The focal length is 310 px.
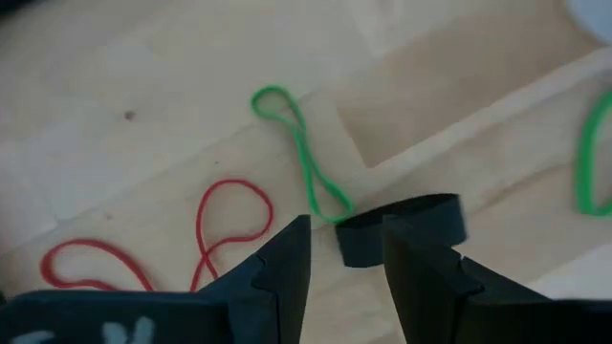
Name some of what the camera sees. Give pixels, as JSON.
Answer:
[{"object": "red band", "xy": [225, 225]}, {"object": "green band", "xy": [304, 161]}]

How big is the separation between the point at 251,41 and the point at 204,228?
0.10m

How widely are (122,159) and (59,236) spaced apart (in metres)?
0.05

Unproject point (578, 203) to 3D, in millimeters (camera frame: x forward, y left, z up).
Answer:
(163, -143, -15)

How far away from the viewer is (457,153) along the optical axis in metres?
0.16

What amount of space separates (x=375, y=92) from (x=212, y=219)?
0.338 feet

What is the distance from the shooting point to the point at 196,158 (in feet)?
0.50

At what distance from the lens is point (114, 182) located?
15.0cm

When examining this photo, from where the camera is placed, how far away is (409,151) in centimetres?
15.7

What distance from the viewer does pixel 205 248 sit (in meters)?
0.15

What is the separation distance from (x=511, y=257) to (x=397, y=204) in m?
0.07

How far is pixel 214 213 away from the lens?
0.15m

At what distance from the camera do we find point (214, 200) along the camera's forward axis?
153 mm

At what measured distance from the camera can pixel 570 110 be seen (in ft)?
0.53

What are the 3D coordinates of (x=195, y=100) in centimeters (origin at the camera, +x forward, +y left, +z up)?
(15.1, 5.5, 3.7)
